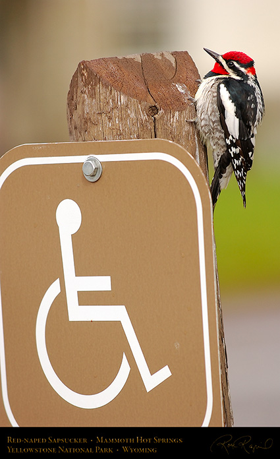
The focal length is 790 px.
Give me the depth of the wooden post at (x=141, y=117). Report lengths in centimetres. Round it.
It's roughly 86 cm from the lens.

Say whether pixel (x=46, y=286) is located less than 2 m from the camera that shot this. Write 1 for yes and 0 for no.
1

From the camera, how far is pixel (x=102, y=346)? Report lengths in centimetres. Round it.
Estimated at 81 cm.

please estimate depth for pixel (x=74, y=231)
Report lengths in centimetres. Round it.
81 cm.

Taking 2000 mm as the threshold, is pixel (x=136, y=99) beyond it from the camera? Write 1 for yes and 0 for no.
0

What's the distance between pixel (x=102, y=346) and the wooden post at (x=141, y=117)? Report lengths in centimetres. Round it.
That's roughly 25 cm.

